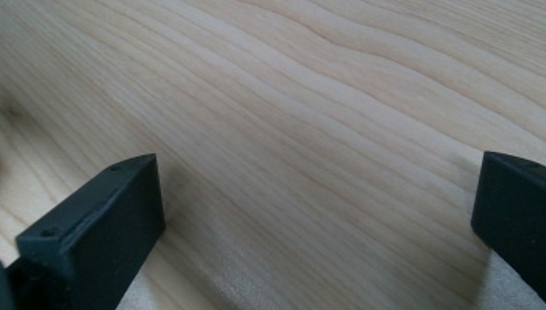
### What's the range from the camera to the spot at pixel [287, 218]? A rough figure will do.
About 11 cm

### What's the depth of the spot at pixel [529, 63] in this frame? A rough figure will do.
About 14 cm

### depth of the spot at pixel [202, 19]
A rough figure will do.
About 16 cm

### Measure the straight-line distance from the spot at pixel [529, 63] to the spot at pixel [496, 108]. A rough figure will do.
About 3 cm

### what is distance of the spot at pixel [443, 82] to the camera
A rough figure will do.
About 14 cm

